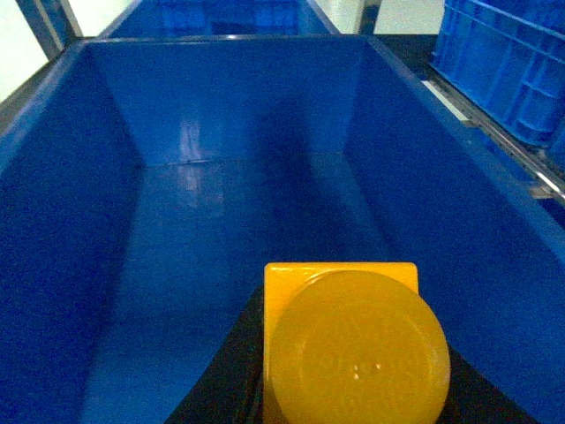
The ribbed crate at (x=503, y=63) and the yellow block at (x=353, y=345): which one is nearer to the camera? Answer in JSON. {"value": "yellow block"}
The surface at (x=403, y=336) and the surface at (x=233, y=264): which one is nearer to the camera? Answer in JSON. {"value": "surface at (x=403, y=336)"}
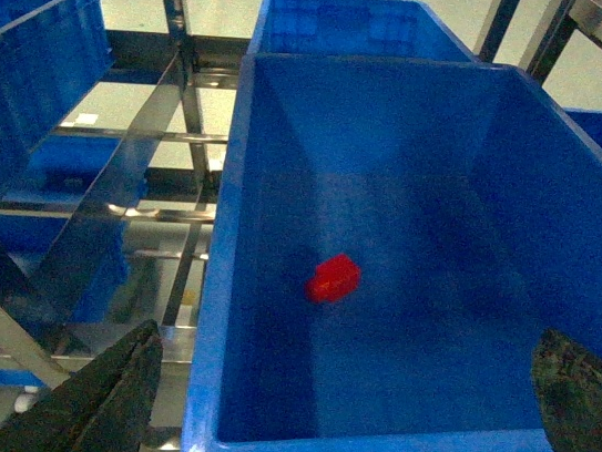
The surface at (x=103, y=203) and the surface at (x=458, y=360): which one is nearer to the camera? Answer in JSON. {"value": "surface at (x=458, y=360)"}
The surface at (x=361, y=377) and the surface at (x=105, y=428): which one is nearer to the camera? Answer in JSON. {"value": "surface at (x=105, y=428)"}
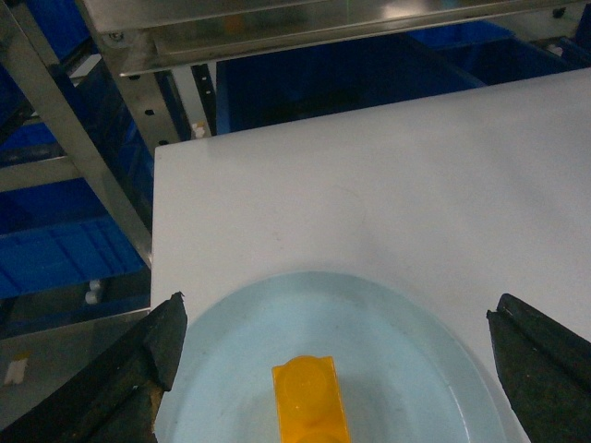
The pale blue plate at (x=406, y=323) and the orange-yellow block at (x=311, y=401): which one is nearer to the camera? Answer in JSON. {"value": "orange-yellow block"}
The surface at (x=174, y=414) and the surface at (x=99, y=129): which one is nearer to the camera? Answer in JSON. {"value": "surface at (x=174, y=414)"}
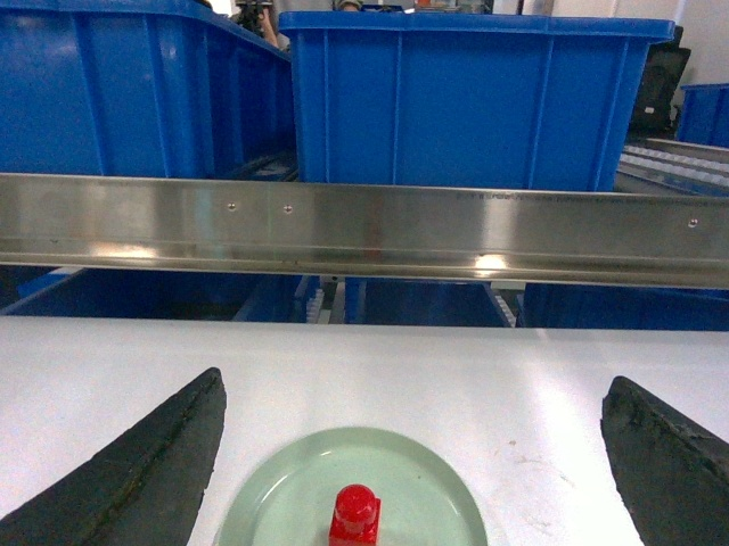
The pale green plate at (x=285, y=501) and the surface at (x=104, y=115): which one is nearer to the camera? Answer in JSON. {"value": "pale green plate at (x=285, y=501)"}
